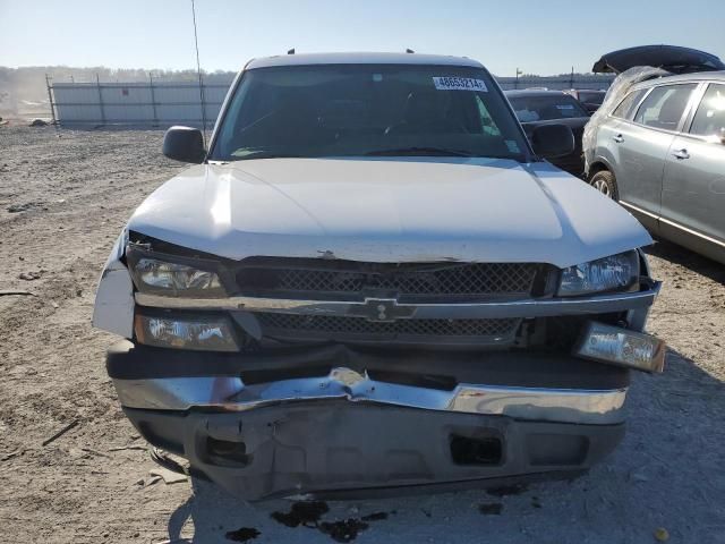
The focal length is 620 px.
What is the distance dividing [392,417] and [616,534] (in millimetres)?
1102

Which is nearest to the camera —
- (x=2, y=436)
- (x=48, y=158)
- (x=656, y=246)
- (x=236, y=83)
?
(x=2, y=436)

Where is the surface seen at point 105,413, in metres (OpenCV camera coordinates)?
(-1.40, 0.77, 3.35)

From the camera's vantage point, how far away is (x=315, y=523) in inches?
99.4

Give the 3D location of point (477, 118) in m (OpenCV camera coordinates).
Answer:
(0.69, -0.93, 3.71)

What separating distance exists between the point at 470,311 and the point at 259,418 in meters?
0.82

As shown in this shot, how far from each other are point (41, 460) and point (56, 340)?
1.52m

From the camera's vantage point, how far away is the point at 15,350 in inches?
162

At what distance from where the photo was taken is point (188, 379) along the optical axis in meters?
2.17

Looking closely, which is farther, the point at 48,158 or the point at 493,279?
the point at 48,158

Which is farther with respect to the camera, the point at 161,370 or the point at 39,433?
the point at 39,433

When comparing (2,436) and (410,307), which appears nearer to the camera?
(410,307)

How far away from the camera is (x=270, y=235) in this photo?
2.14 meters

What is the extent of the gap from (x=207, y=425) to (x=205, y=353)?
0.26 metres

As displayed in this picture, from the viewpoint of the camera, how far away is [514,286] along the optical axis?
2209mm

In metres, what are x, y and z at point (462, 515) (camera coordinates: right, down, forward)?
(0.42, 1.01, 2.57)

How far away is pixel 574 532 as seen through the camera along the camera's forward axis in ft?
8.07

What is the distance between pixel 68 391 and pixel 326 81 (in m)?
2.38

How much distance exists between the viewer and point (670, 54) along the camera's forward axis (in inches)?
322

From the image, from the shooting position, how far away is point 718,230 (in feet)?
15.9

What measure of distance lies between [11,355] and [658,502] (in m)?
3.84

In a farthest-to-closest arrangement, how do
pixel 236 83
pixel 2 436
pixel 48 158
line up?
pixel 48 158
pixel 236 83
pixel 2 436

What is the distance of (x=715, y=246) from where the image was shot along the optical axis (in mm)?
4953
